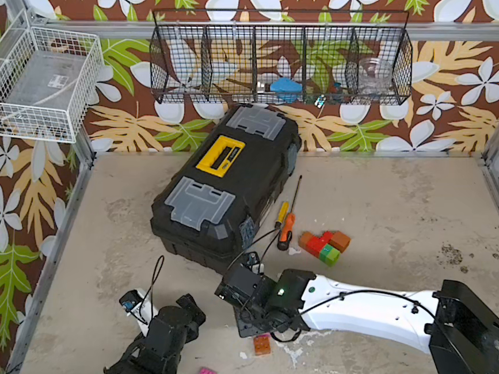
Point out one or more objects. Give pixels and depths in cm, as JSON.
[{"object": "red long lego brick", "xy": [316, 244], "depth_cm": 102.4}, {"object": "yellow handled screwdriver", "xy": [284, 209], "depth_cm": 109.2}, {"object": "orange handled screwdriver", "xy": [288, 225], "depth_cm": 105.7}]
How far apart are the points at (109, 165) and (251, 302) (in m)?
0.778
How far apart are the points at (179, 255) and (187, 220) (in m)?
0.173
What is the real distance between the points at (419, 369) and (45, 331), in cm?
79.1
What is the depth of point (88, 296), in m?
0.959
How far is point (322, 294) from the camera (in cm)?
57.1
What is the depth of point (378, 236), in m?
1.062
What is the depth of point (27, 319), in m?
0.967
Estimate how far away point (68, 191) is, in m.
1.183
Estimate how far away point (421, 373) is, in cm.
84.9
